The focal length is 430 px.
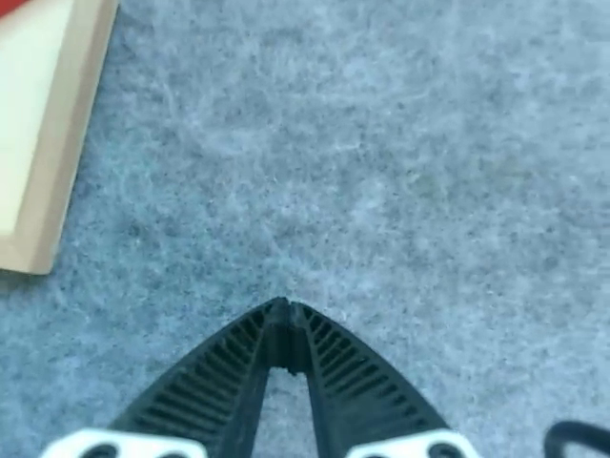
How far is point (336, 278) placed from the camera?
0.13m

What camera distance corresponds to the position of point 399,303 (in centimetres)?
13.1

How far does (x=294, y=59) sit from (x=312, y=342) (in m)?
0.09

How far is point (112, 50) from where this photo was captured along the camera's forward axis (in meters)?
0.15

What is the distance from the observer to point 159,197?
138 millimetres

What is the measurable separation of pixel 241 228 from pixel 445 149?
2.70 inches

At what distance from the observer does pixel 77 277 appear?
0.14 m

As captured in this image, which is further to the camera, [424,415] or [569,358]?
[569,358]

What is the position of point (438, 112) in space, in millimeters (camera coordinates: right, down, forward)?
(39, -37, 136)

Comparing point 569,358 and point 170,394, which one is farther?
point 569,358

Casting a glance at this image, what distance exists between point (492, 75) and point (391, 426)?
0.362ft

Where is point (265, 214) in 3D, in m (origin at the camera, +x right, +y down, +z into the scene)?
(-0.016, -0.005, 0.136)

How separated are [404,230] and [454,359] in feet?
0.14

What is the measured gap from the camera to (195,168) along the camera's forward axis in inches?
5.46

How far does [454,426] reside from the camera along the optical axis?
0.415ft

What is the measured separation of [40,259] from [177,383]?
0.07 meters

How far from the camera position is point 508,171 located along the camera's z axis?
0.437 ft

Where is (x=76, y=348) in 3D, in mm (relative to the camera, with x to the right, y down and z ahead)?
(-74, 37, 133)

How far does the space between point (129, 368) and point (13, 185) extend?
6.9 cm

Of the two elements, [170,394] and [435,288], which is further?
[435,288]

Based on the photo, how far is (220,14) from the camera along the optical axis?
0.14m
